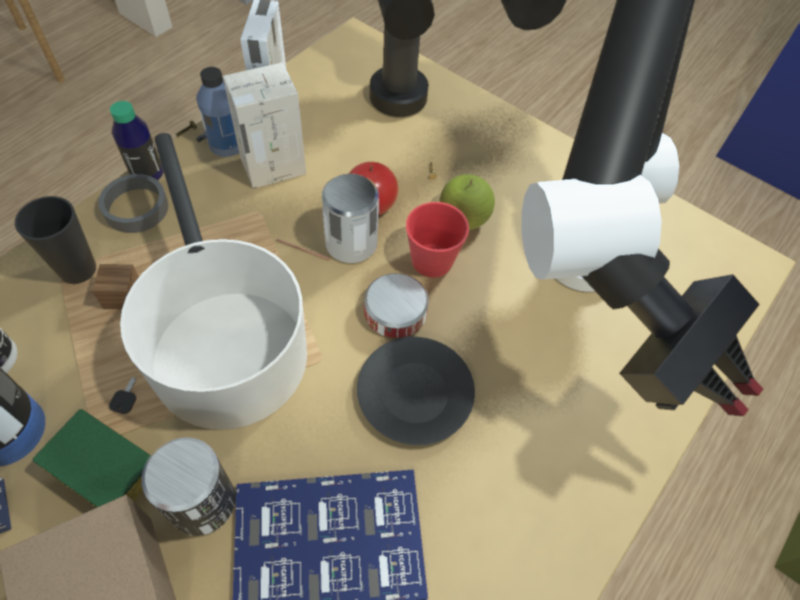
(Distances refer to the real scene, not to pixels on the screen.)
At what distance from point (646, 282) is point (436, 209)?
395mm

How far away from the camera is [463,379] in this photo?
2.685ft

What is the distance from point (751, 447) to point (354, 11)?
87.28 inches

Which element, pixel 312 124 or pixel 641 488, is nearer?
pixel 641 488

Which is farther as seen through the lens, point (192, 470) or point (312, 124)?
point (312, 124)

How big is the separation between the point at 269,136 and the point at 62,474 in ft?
1.648

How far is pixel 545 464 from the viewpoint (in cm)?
77.8

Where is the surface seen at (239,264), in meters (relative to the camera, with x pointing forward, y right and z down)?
(0.825, -0.203, -0.045)

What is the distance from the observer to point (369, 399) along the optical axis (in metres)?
0.799

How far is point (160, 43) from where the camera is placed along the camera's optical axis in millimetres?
2591

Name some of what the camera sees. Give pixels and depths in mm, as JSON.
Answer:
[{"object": "bottle", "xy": [216, 113], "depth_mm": 947}, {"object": "can", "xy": [350, 217], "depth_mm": 833}]

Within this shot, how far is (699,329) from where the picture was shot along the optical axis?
564mm

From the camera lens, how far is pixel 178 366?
32.21 inches

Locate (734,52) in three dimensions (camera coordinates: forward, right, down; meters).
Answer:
(2.734, 1.399, -1.035)

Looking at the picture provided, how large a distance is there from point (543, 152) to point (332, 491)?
636 millimetres

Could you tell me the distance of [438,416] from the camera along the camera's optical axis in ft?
2.621

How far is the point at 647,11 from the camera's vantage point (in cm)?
57.3

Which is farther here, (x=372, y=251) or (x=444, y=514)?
(x=372, y=251)
